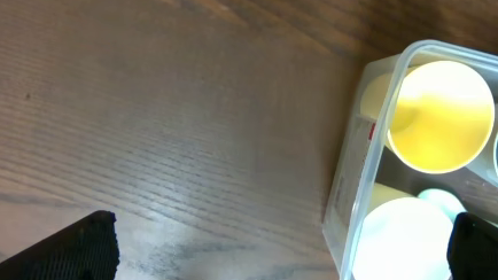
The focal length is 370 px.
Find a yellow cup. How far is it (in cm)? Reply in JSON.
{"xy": [442, 121], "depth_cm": 29.1}
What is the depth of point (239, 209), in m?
0.326
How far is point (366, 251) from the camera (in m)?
0.247
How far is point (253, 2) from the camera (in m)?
0.314
